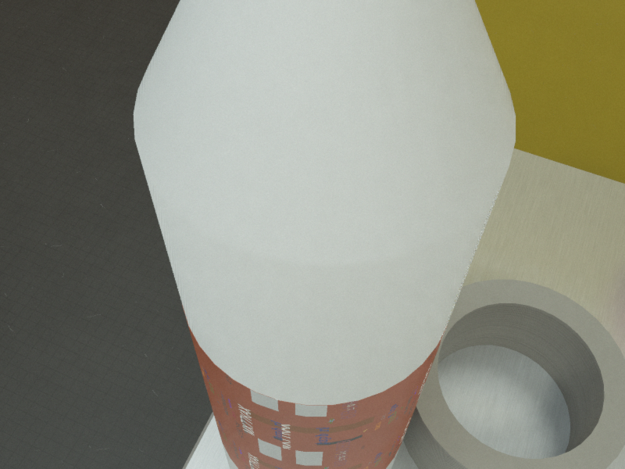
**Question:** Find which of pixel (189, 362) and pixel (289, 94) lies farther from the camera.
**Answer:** Pixel (189, 362)

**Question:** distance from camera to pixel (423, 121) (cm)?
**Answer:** 12.9 centimeters

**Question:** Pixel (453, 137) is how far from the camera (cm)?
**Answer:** 13.5 centimeters

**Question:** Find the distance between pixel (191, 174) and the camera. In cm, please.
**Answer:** 13.9 centimeters

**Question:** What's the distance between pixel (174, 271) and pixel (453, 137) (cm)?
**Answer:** 8.7 centimeters

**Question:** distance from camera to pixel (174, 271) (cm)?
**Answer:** 18.6 centimeters

